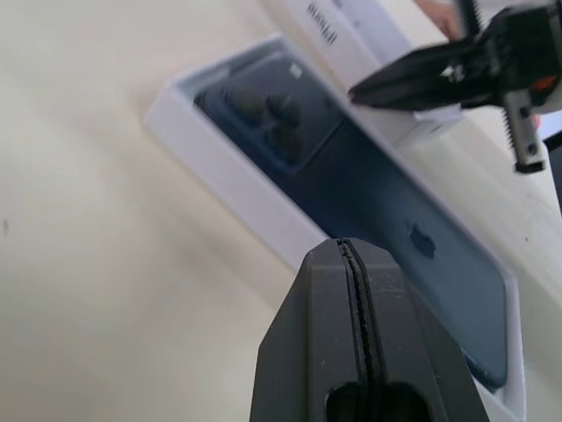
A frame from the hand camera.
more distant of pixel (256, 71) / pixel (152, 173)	Pixel (256, 71)
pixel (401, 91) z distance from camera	0.226 m
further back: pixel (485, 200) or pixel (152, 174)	Pixel (485, 200)
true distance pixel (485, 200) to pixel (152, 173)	0.287 m
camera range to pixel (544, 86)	0.200 m
